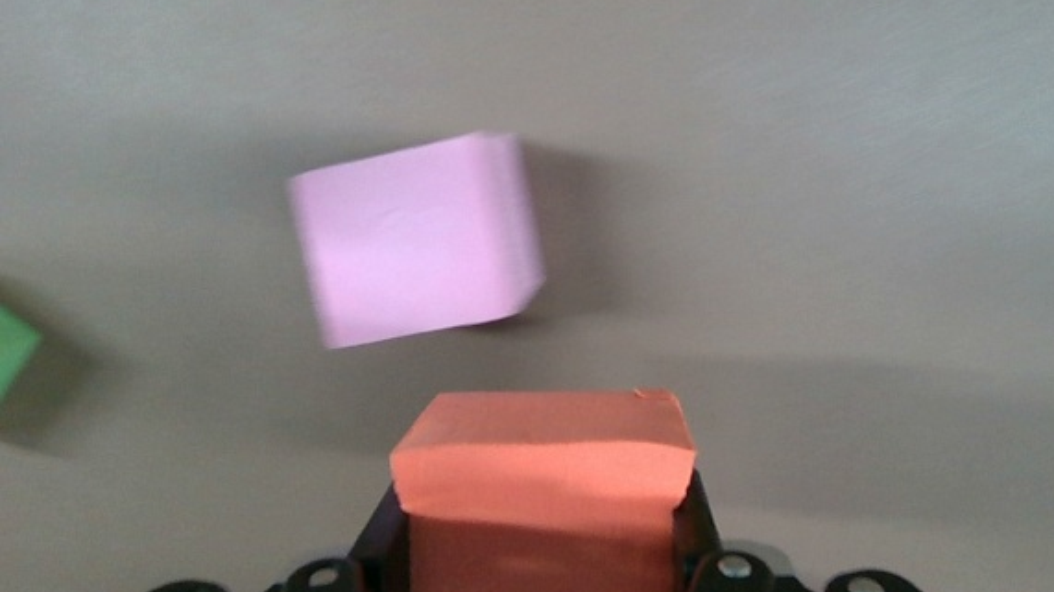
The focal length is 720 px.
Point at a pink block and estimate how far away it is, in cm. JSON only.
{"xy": [418, 238], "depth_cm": 22.8}
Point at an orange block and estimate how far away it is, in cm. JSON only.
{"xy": [541, 506], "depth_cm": 12.8}
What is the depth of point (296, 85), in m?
0.286
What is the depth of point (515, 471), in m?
0.128
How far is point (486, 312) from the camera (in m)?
0.230
